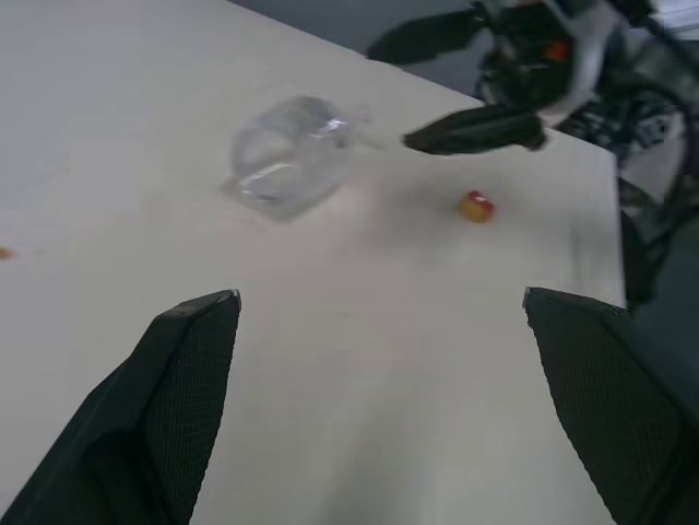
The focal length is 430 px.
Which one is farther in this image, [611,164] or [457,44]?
[611,164]

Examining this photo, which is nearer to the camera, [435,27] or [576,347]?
[576,347]

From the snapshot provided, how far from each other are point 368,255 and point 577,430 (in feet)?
0.710

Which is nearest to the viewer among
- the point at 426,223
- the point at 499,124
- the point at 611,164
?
the point at 499,124

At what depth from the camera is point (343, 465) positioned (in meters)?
0.174

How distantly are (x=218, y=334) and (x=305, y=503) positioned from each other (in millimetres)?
96

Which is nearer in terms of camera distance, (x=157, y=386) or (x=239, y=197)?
(x=157, y=386)

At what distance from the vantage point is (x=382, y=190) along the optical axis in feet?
1.168

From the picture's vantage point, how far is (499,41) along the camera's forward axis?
0.800ft

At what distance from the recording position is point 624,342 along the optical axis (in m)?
0.069

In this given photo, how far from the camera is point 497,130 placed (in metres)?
0.242

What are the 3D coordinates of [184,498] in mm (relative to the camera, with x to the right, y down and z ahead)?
(-27, 38, 69)

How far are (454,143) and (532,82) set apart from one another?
5.6cm

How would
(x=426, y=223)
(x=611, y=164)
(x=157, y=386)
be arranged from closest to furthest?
(x=157, y=386), (x=426, y=223), (x=611, y=164)

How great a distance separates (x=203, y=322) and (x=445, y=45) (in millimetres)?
243

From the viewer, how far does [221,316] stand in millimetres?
89

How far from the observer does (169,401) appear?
0.065 m

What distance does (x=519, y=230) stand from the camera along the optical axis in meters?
0.366

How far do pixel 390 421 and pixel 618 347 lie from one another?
146 mm

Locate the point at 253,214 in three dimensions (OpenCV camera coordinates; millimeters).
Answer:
(-64, -34, 292)

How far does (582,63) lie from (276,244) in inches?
7.98

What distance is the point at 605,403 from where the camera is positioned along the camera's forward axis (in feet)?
0.236

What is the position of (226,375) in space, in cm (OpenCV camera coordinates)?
(-2.7, 2.4, 9.3)
